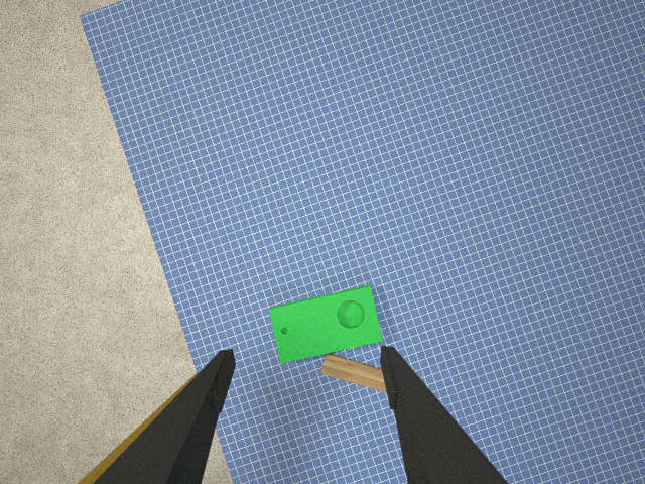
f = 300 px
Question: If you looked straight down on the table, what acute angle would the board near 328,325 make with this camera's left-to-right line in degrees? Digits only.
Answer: 13

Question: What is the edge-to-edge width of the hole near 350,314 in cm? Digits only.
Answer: 4.2

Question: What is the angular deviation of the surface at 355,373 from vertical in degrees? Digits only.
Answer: 90

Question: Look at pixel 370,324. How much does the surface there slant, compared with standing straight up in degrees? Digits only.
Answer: 90

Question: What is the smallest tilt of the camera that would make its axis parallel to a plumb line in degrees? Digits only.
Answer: 2

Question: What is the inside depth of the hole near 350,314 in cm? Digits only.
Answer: 1.1

